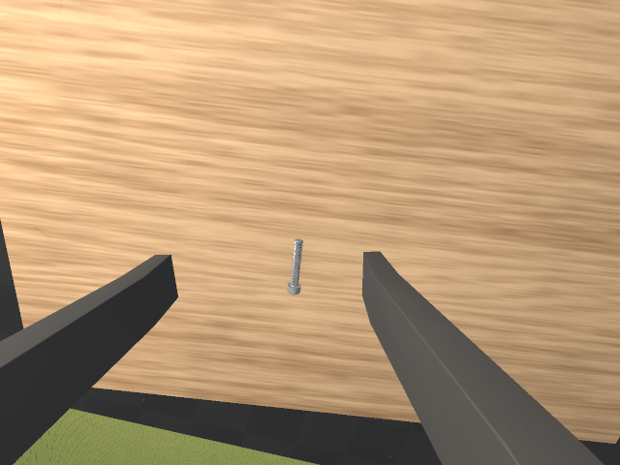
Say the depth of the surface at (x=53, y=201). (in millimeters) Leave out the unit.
173
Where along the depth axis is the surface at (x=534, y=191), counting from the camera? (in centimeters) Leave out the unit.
16.5
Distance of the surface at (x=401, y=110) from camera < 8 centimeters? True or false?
false
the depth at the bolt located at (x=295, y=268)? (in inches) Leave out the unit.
6.9
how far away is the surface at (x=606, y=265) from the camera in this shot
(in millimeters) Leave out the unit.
177
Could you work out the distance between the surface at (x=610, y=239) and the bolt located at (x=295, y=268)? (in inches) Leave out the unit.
6.9
